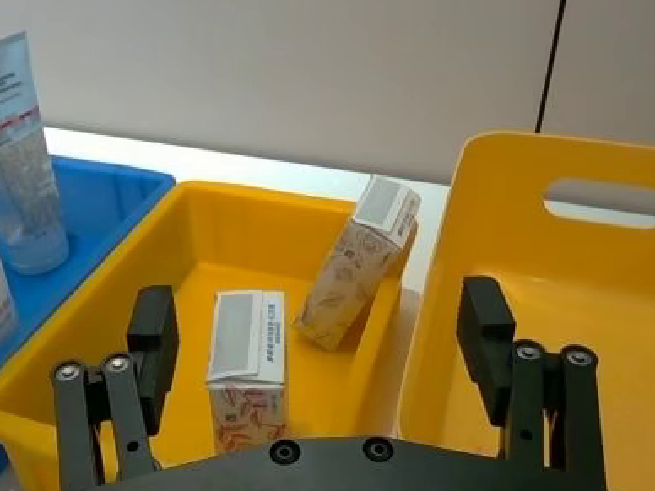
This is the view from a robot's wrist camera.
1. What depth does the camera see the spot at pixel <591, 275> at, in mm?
457 millimetres
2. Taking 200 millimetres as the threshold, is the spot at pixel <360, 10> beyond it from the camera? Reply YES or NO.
YES
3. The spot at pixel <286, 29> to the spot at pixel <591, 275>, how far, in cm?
30.8 centimetres
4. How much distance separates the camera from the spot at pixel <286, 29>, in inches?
21.7 inches
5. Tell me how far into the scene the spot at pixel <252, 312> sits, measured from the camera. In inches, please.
12.4 inches
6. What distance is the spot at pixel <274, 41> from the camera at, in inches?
22.1 inches
